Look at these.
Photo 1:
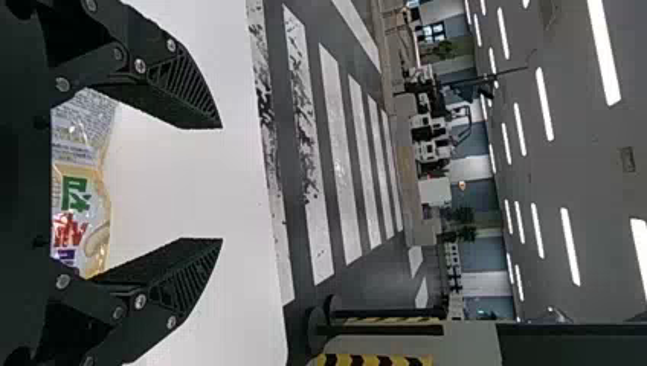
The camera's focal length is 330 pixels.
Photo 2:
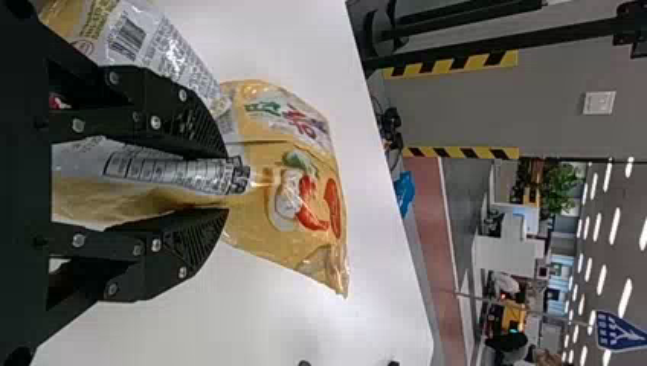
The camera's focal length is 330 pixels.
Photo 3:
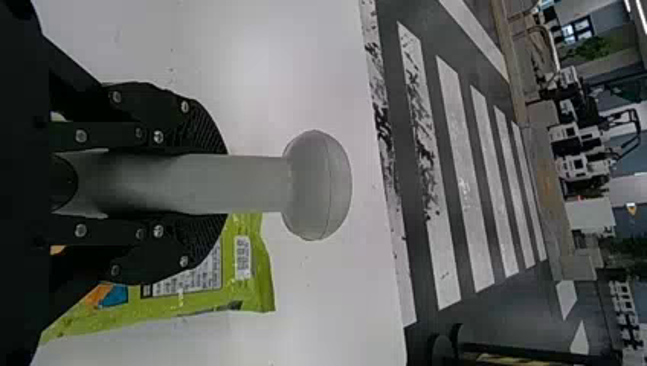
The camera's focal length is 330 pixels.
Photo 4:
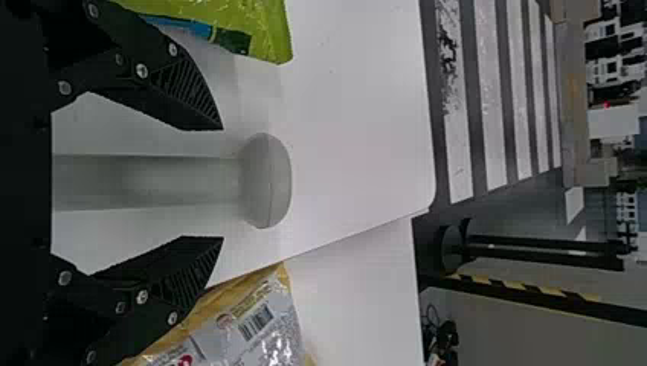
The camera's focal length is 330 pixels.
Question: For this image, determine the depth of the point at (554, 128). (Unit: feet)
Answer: About 16.2 ft

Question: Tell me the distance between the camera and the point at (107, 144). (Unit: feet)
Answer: About 0.7 ft

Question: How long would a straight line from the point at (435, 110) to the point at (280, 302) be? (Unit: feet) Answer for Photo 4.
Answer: About 6.9 ft

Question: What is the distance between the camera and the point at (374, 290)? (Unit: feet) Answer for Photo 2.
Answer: About 2.0 ft

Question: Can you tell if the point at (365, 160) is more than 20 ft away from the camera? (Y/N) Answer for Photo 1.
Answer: N

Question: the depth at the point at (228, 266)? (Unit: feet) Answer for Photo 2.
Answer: About 1.1 ft

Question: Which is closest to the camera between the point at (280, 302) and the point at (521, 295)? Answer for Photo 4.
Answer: The point at (280, 302)

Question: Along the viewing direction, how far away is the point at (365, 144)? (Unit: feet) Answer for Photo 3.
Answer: About 2.0 ft

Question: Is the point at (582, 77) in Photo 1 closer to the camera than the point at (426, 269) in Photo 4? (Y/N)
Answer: N

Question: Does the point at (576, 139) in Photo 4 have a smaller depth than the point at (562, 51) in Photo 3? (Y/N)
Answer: Y

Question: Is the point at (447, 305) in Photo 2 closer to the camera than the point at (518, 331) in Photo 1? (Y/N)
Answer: N

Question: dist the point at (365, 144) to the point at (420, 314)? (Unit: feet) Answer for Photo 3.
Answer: About 5.9 ft

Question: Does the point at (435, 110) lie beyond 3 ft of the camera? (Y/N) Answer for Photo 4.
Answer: Y

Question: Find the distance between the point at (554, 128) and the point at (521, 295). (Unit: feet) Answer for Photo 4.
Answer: About 15.6 ft

